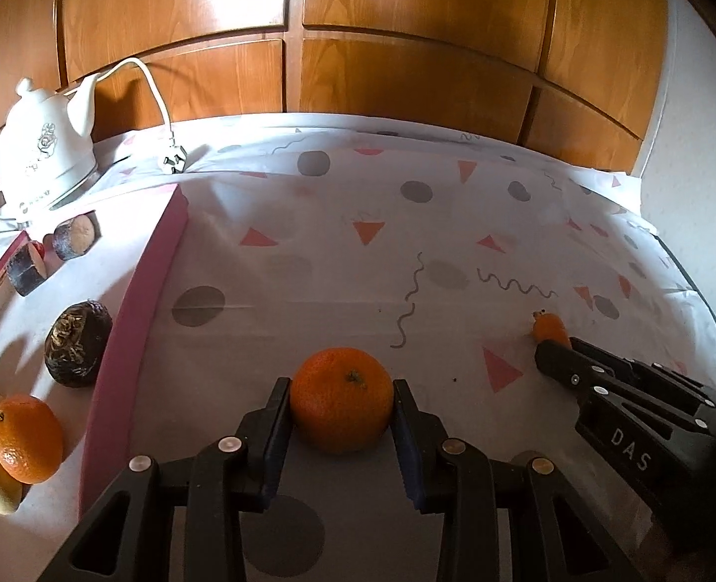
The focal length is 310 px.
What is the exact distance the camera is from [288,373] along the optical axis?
4.94 inches

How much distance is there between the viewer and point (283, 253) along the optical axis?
184 mm

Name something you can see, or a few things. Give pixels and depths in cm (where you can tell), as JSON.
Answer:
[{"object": "white kettle", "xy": [40, 149]}, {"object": "dark wrinkled fruit", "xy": [77, 341], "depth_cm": 8.9}, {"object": "mandarin", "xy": [341, 398], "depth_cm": 9.2}, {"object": "pink-edged tray", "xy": [144, 298], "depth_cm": 12.3}]

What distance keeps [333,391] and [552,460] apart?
11.1 centimetres

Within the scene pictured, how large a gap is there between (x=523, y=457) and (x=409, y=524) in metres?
0.060

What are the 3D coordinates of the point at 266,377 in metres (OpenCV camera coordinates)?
(-0.039, 0.037, 0.122)

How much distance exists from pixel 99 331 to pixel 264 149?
0.281m

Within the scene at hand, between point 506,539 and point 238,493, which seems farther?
point 506,539

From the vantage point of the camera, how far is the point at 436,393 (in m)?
0.129

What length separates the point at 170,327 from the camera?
132 millimetres

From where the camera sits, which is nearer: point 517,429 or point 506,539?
point 506,539

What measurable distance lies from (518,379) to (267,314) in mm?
134

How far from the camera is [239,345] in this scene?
0.431ft

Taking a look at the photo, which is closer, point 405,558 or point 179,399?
point 405,558

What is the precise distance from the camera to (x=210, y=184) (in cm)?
22.2

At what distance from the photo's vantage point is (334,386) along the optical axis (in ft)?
0.308

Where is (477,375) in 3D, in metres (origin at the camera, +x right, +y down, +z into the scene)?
(0.060, 0.041, 0.139)

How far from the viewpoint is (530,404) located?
5.04 inches
